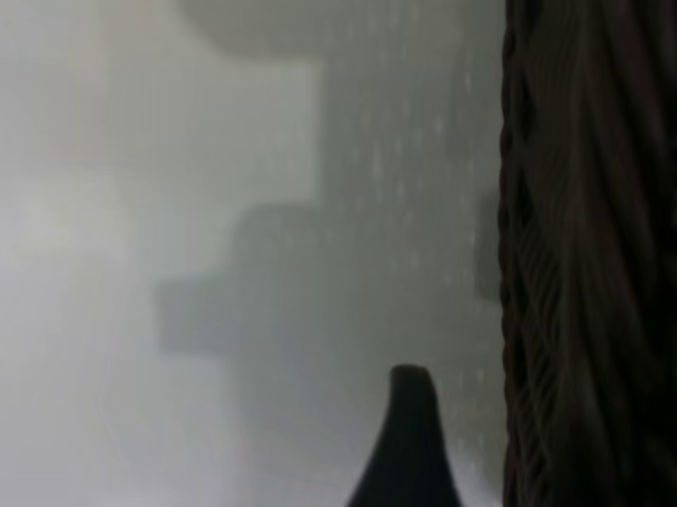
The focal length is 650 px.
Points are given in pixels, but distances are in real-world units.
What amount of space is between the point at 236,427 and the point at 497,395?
7.9 cm

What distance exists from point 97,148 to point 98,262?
0.031 meters

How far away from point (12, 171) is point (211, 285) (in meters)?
0.059

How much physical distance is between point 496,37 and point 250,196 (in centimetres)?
7.6

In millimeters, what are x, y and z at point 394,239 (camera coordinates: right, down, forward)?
(13, -6, 180)

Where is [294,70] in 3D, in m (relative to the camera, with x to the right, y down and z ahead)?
(-0.013, -0.049, 0.167)

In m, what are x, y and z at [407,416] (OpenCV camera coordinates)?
(0.010, 0.025, 0.103)

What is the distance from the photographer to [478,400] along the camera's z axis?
19.5 centimetres

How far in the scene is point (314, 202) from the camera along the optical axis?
177mm

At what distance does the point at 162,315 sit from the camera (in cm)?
18.4

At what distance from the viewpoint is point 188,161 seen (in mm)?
172

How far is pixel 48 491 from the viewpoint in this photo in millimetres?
198

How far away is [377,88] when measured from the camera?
0.169 meters

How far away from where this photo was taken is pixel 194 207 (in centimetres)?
17.6

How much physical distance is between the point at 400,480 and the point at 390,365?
10.4 cm

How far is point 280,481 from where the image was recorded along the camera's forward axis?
0.656 ft

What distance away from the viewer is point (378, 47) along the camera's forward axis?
6.56 inches
